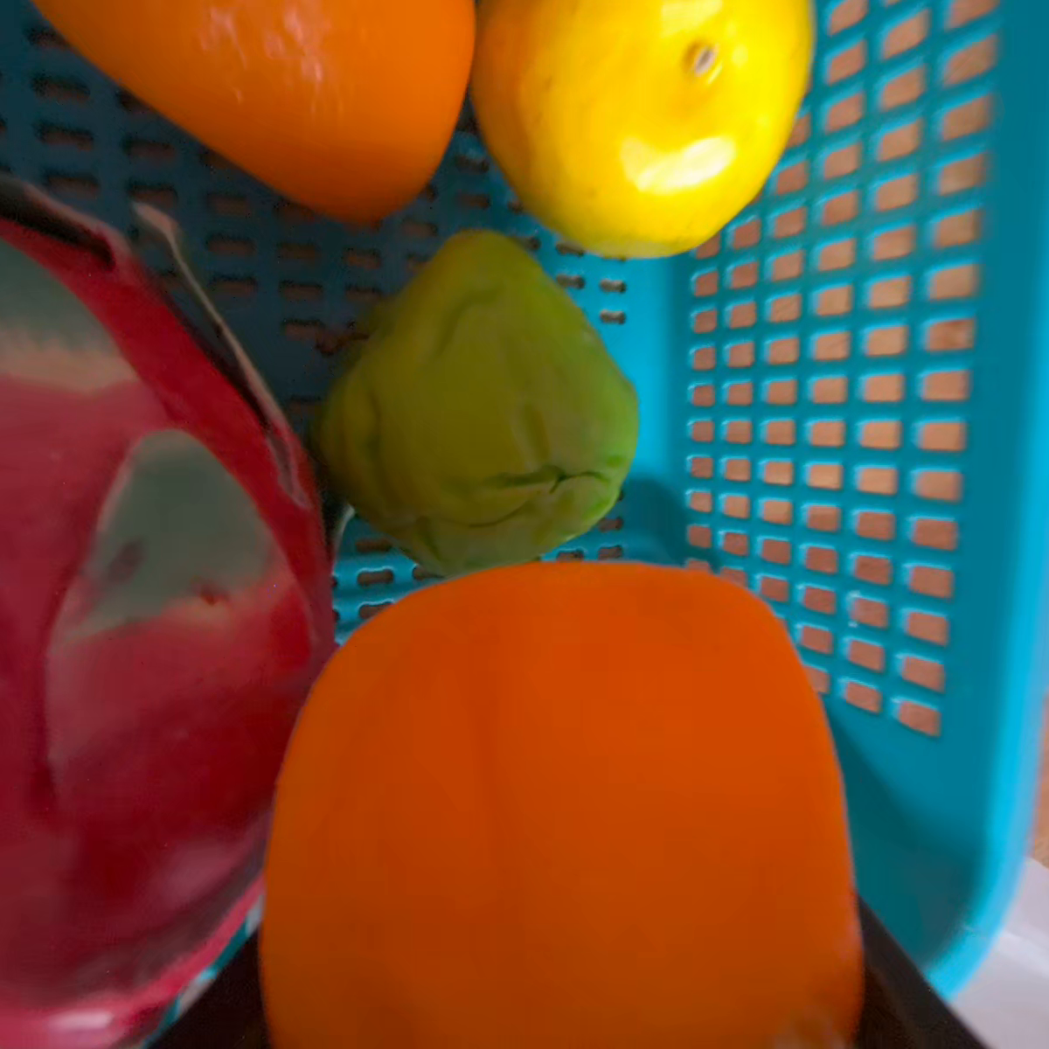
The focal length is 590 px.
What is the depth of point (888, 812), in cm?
14.8
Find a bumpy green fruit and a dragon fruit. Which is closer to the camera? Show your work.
Bumpy green fruit: at (479, 420), depth ≈ 10.7 cm
Dragon fruit: at (24, 566), depth ≈ 6.9 cm
Comparison: 6.9 < 10.7
Closer: dragon fruit
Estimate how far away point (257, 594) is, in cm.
8.0
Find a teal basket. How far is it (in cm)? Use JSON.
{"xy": [852, 358], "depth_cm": 14.9}
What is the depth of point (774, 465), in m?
0.173
